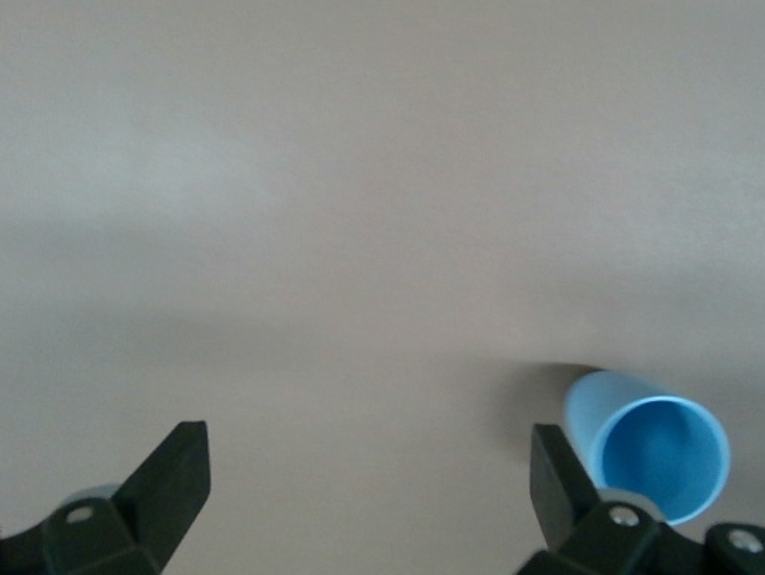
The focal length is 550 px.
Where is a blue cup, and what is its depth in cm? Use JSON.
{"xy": [645, 441], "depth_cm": 37.3}
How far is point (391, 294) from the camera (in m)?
0.411
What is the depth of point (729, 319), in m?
0.404
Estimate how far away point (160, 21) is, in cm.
40.9
